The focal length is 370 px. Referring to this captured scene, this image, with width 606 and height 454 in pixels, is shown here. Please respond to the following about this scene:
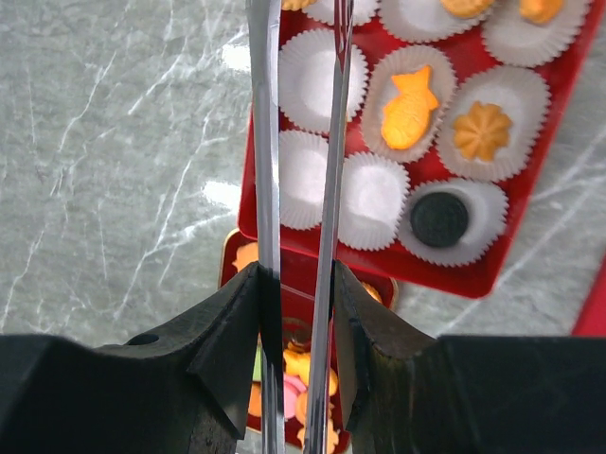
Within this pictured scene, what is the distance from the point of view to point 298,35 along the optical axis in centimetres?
27.6

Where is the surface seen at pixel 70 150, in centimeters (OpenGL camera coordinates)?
(-25.6, 7.9, -39.5)

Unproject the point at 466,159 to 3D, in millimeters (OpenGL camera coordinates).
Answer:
(120, 50, -284)

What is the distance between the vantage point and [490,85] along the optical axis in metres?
0.267

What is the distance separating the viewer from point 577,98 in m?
0.268

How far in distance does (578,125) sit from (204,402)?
1.039 ft

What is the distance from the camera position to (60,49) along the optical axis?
1.191 ft

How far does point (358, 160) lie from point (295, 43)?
10.1cm

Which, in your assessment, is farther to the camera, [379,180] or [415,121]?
[379,180]

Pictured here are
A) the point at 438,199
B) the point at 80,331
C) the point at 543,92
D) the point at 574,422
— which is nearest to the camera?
the point at 574,422

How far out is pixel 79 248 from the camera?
43.1cm

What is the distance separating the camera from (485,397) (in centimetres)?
3.0

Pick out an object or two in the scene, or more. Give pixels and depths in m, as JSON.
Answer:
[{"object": "fish", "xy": [409, 107], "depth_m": 0.280}, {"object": "box", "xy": [454, 281], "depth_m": 0.280}, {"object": "flower", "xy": [481, 130], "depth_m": 0.275}, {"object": "dark round", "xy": [440, 219], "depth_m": 0.299}]

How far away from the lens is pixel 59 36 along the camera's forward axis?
1.179 feet

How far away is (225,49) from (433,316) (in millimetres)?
303

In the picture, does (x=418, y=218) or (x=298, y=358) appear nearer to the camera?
(x=418, y=218)

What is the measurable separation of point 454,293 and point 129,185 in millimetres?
329

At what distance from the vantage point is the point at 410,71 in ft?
0.906
